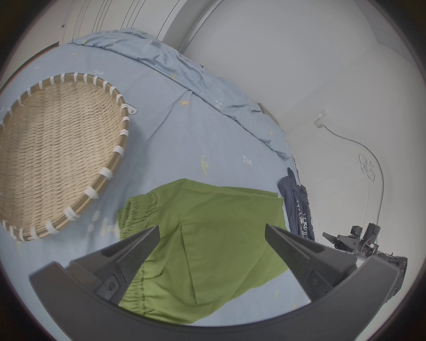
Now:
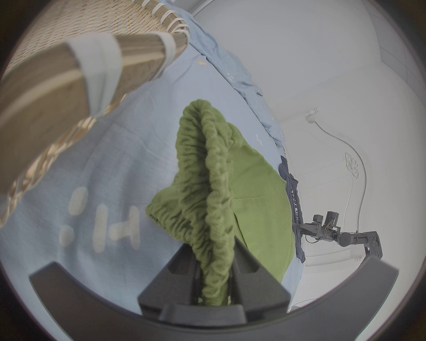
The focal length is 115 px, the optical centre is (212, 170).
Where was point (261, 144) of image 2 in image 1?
[251, 164]
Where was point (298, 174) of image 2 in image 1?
[311, 184]
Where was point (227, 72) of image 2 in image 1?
[214, 100]
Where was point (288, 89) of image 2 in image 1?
[293, 95]
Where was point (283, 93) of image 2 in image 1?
[289, 100]
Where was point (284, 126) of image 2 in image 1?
[293, 135]
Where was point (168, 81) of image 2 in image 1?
[146, 139]
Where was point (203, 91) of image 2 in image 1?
[178, 134]
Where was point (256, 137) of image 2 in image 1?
[243, 159]
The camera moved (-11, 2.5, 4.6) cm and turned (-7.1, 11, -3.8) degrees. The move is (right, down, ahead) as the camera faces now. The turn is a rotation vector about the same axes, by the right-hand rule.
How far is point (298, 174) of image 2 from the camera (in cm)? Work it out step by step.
In image 1: (311, 184)
Lens distortion: too large to triangulate
Depth by eye ≈ 87.4 cm
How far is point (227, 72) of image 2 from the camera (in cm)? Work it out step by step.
In image 1: (214, 100)
Lens distortion: too large to triangulate
Depth by eye ≈ 36.5 cm
